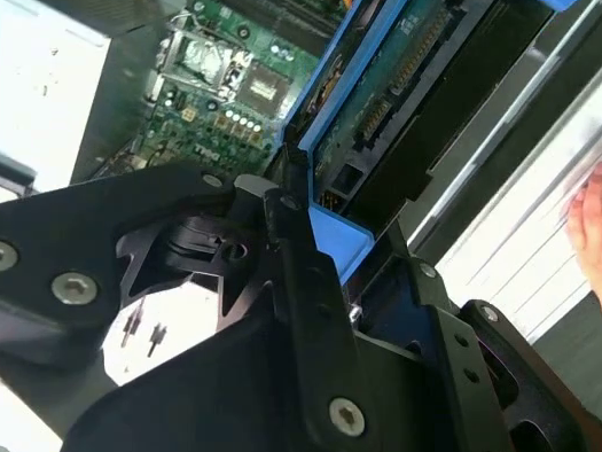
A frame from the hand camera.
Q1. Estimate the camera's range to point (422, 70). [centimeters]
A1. I'd estimate 11.3 cm.

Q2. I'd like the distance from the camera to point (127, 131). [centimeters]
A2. 42.3 cm from the camera.

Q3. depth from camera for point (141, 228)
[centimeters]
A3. That's 9.0 cm.

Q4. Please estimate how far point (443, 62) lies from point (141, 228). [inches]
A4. approx 3.2 in

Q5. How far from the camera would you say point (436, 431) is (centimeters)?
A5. It's roughly 7.6 cm from the lens.

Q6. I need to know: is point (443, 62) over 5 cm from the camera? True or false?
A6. true

